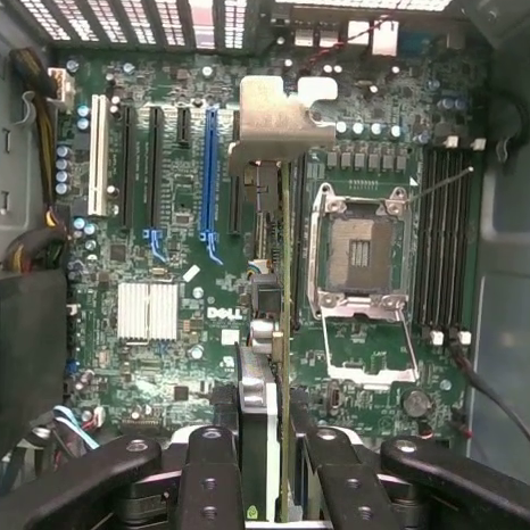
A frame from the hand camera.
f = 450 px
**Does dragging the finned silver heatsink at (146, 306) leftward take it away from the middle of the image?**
Yes

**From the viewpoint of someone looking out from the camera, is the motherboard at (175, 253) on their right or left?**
Left

